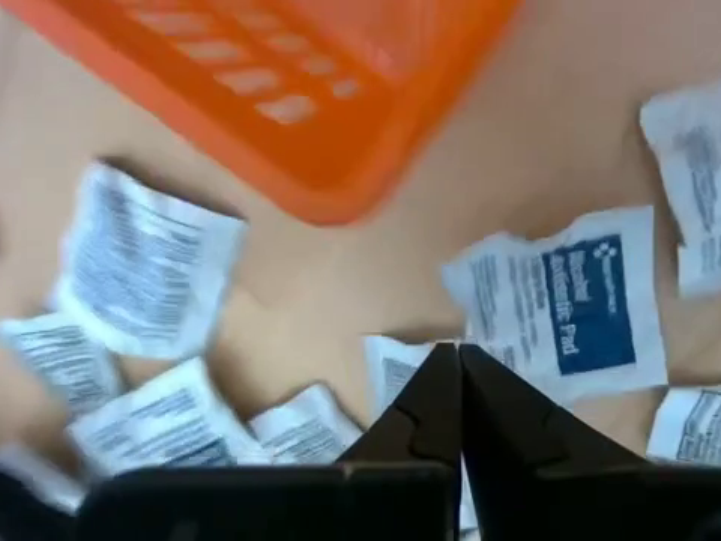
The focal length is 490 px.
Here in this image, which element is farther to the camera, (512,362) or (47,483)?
(47,483)

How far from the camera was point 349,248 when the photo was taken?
0.119 metres

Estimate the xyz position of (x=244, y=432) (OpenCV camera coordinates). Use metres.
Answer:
(-0.032, 0.045, 0.139)

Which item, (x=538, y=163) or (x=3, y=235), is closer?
(x=538, y=163)

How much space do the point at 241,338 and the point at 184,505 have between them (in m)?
0.101

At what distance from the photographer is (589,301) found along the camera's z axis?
4.27 inches

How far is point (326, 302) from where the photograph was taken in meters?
0.125

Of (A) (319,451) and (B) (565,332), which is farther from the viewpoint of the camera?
(A) (319,451)

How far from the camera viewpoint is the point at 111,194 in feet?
0.418

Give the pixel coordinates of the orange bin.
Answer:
[301, 90]

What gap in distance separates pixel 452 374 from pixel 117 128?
0.100 m

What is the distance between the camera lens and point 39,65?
124mm

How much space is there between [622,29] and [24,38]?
0.439 ft

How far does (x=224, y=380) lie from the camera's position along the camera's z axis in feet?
0.464

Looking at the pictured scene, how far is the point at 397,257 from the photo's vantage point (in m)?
0.117

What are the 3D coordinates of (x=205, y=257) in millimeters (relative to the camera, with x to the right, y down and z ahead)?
(-39, -3, 127)

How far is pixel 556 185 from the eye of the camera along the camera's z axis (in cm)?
10.3

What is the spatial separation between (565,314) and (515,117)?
47 mm
